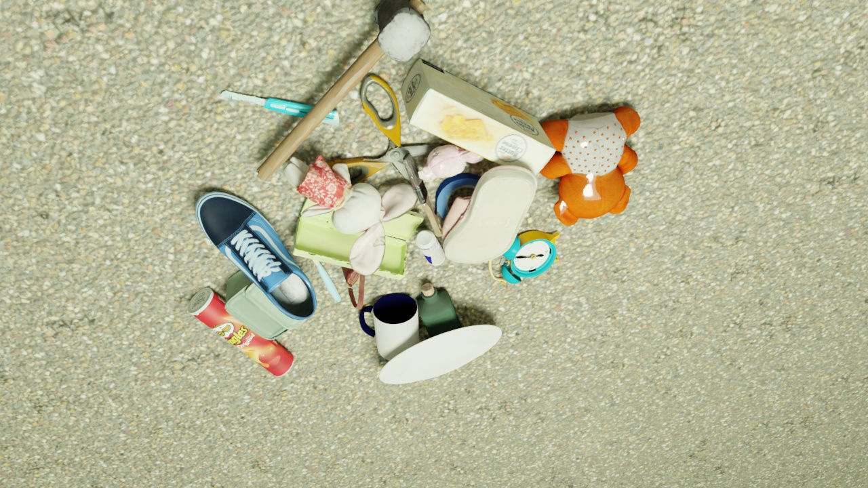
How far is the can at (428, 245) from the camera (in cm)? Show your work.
Opposite edges: (418, 231), (442, 263)
Actual size across the line of sight: about 6.5 cm
Size in the image = sqrt((442 - 418)^2 + (263 - 231)^2) = 40 px
Focal length: about 620 px
Depth = focal length * actual size / size in the image = 620 * 6.5 / 40 = 100.8 cm
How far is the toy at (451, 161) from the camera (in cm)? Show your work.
Opposite edges: (419, 176), (482, 157)
Actual size across the line of sight: about 9.8 cm
Size in the image = sqrt((482 - 419)^2 + (176 - 157)^2) = 66 px
Depth = focal length * actual size / size in the image = 620 * 9.8 / 66 = 92.1 cm
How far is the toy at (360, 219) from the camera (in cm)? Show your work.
Opposite edges: (292, 157), (399, 217)
Actual size across the line of sight: about 17.7 cm
Size in the image = sqrt((399 - 292)^2 + (217 - 157)^2) = 123 px
Depth = focal length * actual size / size in the image = 620 * 17.7 / 123 = 89.2 cm
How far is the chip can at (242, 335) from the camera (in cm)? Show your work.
Opposite edges: (193, 296), (289, 369)
Actual size across the line of sight: about 21.1 cm
Size in the image = sqrt((289 - 193)^2 + (369 - 296)^2) = 121 px
Depth = focal length * actual size / size in the image = 620 * 21.1 / 121 = 108.1 cm
